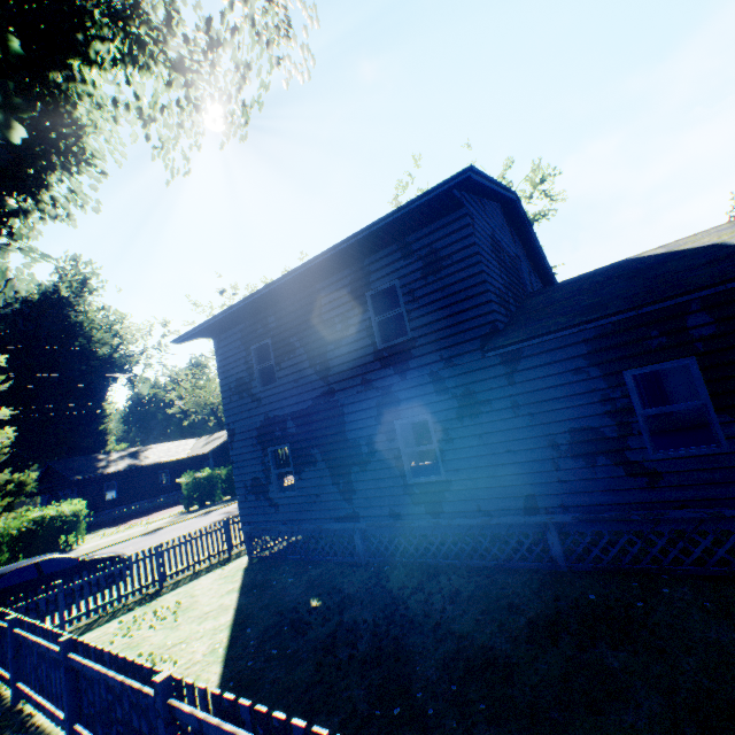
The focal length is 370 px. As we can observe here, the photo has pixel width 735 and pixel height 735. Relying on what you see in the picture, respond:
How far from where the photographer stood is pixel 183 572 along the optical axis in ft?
40.6

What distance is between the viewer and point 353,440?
1021 centimetres

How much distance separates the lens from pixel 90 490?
33.7m

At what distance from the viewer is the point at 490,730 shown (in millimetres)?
4113

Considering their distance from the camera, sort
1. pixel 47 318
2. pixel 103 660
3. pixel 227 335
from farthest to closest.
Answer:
pixel 47 318
pixel 227 335
pixel 103 660

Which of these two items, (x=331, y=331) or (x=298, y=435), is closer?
(x=331, y=331)

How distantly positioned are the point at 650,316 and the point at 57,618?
16644 mm

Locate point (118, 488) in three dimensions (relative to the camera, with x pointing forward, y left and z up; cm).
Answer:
(3550, 2402, -1170)

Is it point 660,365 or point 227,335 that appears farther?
point 227,335

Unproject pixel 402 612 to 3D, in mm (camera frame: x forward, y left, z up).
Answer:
(7023, -669, -4686)

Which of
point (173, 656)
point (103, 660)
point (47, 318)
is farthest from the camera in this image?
point (47, 318)

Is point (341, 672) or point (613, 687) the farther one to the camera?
point (341, 672)

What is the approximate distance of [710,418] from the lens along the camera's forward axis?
610 cm

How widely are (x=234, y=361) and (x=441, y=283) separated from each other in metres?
8.12

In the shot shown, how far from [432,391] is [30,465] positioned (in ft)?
205

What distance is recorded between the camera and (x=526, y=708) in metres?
4.31

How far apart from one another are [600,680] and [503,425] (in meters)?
4.30

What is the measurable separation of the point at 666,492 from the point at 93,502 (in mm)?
42008

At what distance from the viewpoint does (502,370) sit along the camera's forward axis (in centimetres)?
795

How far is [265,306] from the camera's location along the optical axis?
38.9 ft

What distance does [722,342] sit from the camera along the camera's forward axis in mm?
5988

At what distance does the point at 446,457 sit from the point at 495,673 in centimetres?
422

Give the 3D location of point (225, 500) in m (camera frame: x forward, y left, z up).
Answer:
(30.50, 11.77, -11.01)
